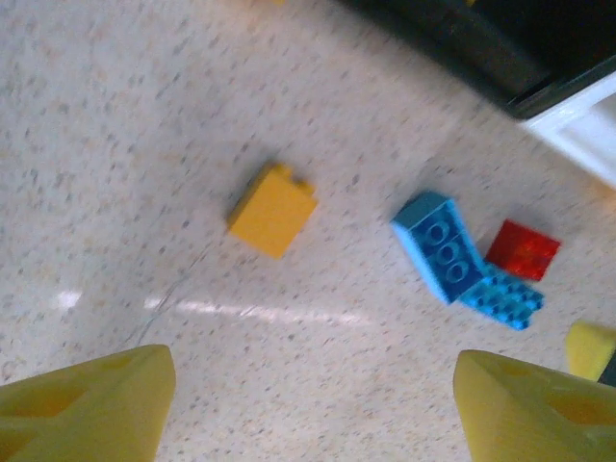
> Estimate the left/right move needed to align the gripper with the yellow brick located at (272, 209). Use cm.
Left by 2.1 centimeters
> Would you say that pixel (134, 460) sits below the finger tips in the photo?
Yes
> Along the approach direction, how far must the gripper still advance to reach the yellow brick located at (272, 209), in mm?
105 millimeters
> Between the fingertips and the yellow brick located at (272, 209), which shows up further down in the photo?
The fingertips
